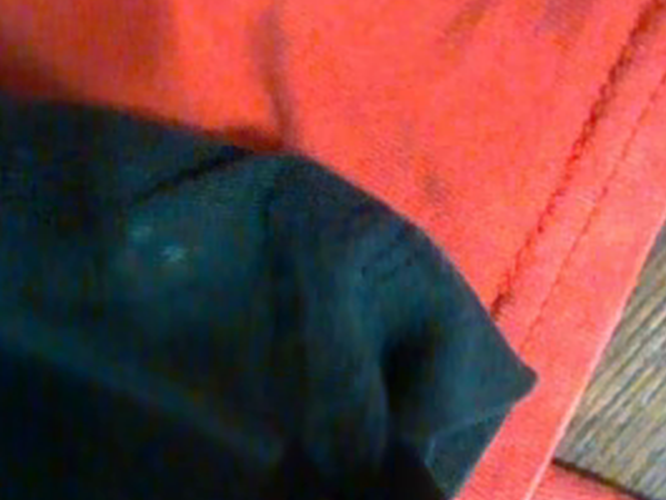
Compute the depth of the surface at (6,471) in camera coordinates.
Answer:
0.114 metres
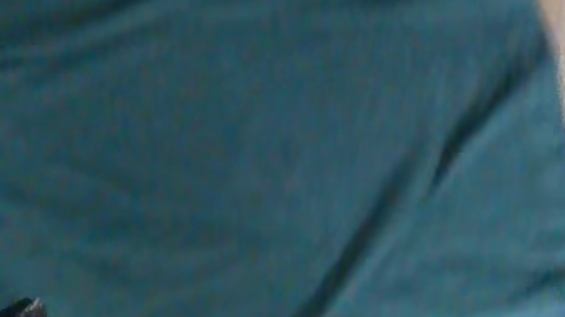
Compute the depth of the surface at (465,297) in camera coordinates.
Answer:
0.333 metres
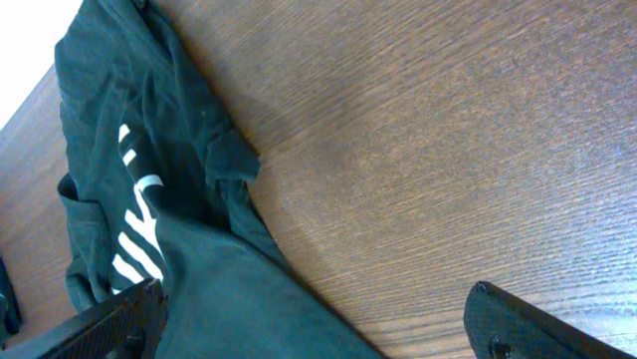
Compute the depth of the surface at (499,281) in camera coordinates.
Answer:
0.197 metres
